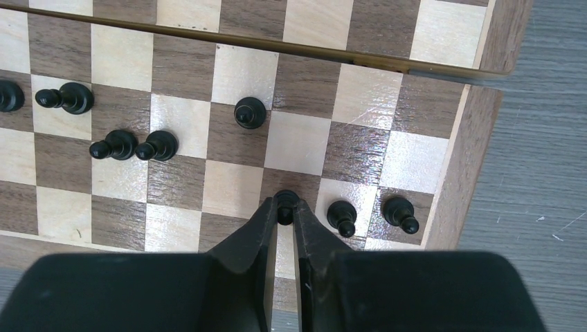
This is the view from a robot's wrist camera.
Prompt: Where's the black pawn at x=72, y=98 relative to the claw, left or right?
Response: Left.

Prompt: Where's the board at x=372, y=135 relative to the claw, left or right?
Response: Right.

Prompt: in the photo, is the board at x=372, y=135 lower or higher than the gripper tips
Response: The board at x=372, y=135 is higher in the photo.

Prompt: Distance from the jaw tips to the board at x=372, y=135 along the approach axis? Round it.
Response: It's 3 centimetres.

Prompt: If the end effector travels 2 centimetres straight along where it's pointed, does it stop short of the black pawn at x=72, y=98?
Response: Yes

